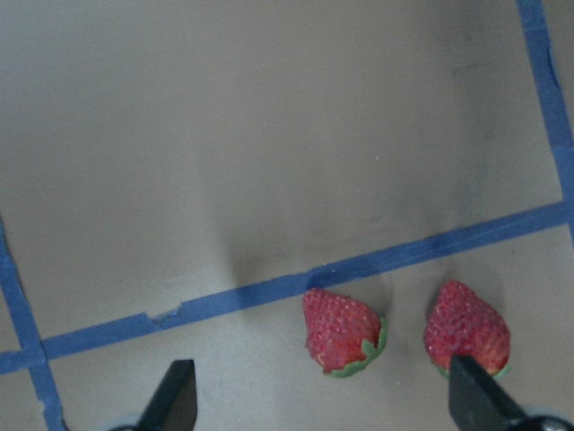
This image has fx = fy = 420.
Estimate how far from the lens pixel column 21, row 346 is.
18.5 cm.
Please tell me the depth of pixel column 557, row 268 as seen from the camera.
17.9 cm.
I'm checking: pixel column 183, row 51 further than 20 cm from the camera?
No.
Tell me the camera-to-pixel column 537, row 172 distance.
17.5 cm.
